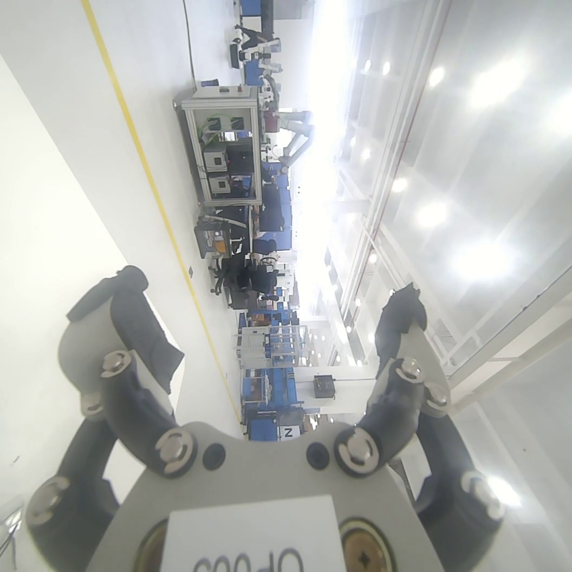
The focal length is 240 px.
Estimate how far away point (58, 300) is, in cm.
38.8
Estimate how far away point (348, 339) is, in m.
7.477
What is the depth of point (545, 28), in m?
3.121
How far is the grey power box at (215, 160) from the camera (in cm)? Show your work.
Physical size: about 35.7 cm
Opposite edges: (214, 144), (216, 171)
Size in pixels = sqrt((216 - 214)^2 + (171 - 144)^2) = 27 px
Distance from the camera = focal length * physical size / size in pixels = 240 * 35.7 / 27 = 317.3 cm
